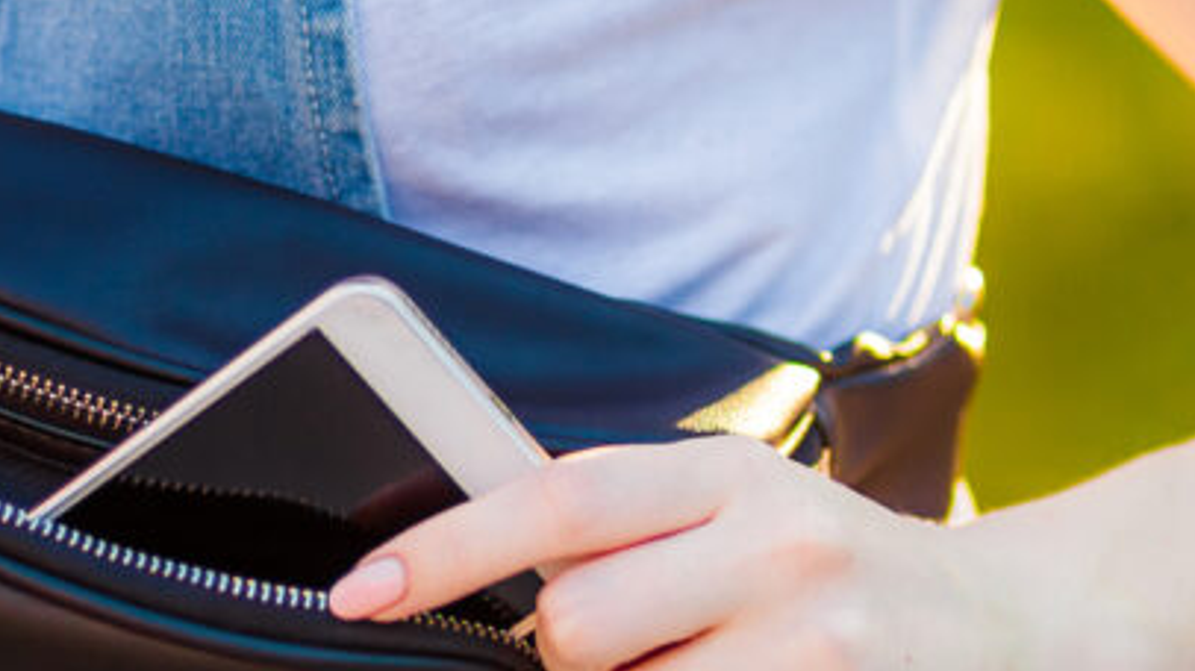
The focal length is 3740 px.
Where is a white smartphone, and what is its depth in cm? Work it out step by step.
Pixel: (331, 422)
Opposite edges: (36, 504), (516, 419)
Apparent span = √((516 - 36)² + (504 - 419)²) = 487 px
Physical span ≈ 10.2 cm
Distance = focal length · physical span / apparent span = 3740 · 10.2 / 487 = 78.3 cm
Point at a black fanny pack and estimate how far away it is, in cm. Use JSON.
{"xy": [166, 631], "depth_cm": 77.1}
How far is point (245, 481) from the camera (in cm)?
79.1
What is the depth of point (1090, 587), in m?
0.796
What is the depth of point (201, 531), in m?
0.797
